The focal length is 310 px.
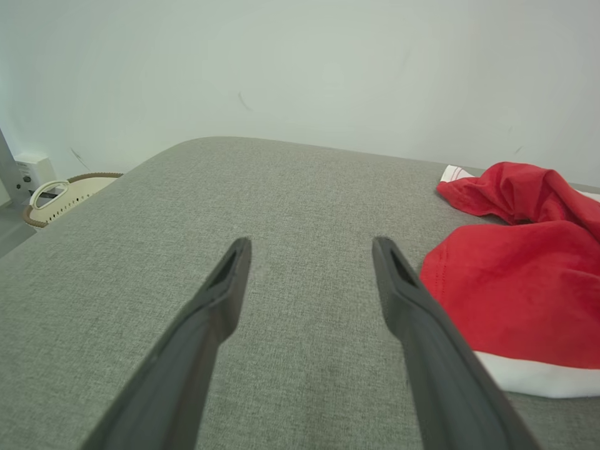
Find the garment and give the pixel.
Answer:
[532,287]

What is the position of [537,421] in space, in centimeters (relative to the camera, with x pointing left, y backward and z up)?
(-12.6, -15.4, -10.5)

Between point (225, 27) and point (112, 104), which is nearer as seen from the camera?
point (225, 27)

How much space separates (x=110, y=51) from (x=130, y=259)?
1.891 ft

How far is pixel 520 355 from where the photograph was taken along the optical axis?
176 mm

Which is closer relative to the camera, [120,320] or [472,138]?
[120,320]

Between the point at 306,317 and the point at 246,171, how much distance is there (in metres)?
0.214

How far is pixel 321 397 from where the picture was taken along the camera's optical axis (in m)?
0.165

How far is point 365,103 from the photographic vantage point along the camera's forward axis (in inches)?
22.25

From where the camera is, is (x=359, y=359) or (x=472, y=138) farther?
(x=472, y=138)

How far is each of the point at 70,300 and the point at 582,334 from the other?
0.342 m

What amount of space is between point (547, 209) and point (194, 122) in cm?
62.1

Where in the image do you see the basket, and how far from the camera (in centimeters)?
(64, 196), 71.0 centimeters

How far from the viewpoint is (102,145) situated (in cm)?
70.5

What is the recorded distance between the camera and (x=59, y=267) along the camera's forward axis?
0.234 meters

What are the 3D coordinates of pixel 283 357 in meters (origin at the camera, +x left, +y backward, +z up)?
(0.010, -0.181, -0.078)

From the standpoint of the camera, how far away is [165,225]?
0.895ft

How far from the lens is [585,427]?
15.2 centimetres

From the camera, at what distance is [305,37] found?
1.732ft
